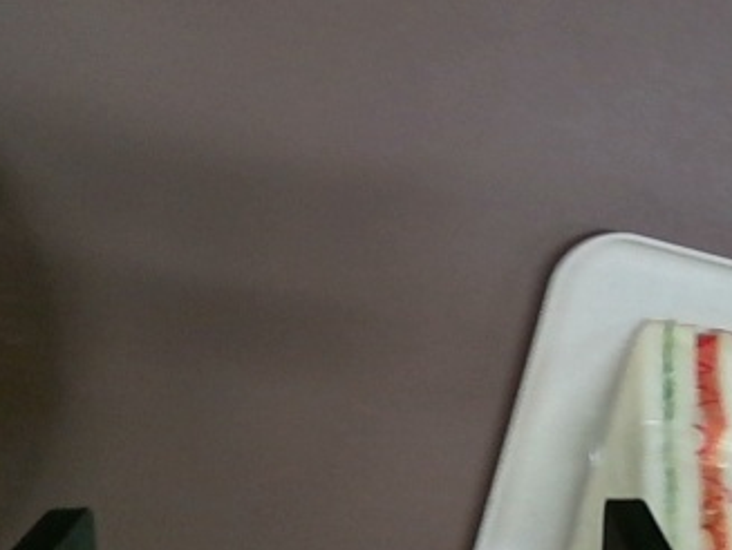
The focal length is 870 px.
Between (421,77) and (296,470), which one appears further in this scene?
(296,470)

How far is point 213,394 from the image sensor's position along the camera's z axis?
1.448 feet

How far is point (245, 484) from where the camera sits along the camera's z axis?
0.448 meters

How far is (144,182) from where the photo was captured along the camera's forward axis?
42.6cm

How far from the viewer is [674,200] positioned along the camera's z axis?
40.8 centimetres

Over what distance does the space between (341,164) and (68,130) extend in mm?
129

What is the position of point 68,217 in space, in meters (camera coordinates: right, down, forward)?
(-0.140, -0.028, 0.431)

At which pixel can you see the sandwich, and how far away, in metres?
(681,443), 0.410 metres

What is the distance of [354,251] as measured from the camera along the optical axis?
425mm

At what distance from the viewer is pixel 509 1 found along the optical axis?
1.309 feet

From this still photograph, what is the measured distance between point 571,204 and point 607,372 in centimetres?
8.6

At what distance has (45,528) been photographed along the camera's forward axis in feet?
0.466

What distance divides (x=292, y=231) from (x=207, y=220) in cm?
4.1

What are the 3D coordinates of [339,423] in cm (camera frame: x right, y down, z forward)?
(-1.2, 7.3, 44.0)

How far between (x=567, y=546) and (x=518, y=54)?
9.75 inches

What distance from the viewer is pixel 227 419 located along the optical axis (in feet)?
1.454

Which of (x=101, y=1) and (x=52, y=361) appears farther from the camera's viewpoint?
(x=52, y=361)
